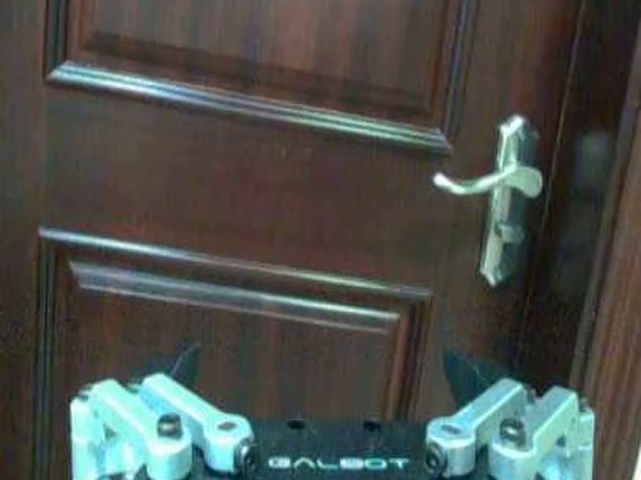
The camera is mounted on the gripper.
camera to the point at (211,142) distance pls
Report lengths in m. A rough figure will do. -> Roughly 0.57 metres.
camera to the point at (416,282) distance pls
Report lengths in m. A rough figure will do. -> Roughly 0.64 metres.
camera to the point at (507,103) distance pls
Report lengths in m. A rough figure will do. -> Roughly 0.60 metres.
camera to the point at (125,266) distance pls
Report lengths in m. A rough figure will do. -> Roughly 0.60 metres.
